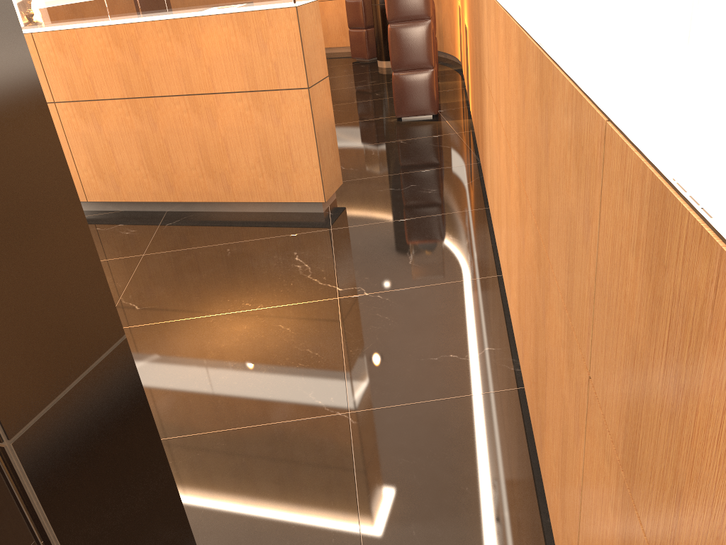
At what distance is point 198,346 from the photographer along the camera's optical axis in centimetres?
327

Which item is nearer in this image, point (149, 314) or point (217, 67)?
point (149, 314)

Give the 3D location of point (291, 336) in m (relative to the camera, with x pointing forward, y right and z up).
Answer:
(3.25, -0.37, -0.33)

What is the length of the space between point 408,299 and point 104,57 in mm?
2971

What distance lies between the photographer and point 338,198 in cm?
499

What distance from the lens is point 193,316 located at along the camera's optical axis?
356cm

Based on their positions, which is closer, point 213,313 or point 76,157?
point 213,313

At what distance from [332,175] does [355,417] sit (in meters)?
2.51

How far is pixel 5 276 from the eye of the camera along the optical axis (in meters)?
1.25

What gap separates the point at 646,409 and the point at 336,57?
11.4 m

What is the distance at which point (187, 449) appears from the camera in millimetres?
2580

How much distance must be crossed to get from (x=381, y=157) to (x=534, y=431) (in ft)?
12.9

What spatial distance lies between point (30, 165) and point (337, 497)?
153 cm

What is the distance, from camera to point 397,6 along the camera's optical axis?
6.37 m

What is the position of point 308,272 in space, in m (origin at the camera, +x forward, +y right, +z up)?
(3.89, -0.34, 0.00)

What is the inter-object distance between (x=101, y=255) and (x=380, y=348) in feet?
8.15

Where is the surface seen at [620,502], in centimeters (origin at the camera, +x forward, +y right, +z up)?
(106, 43, -39)

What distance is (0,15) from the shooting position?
1215 mm

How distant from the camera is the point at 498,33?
2.86m

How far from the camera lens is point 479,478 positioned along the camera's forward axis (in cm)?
227

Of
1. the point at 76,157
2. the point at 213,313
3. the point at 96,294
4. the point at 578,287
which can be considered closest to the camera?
the point at 578,287

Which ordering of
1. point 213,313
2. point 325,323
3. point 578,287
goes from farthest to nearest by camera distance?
point 213,313 > point 325,323 > point 578,287

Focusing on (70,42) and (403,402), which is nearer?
(403,402)
